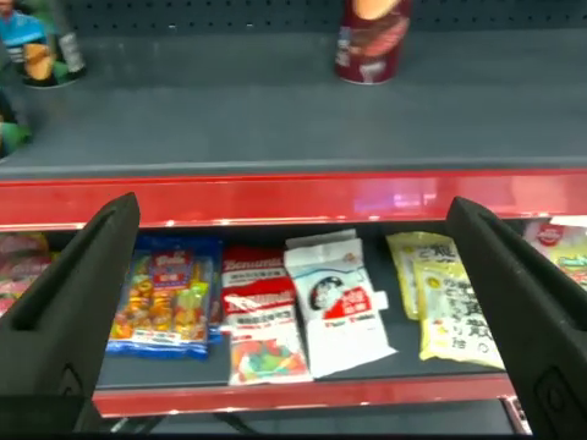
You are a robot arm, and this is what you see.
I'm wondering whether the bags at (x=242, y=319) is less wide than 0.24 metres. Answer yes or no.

yes

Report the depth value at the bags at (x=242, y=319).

63.2 centimetres

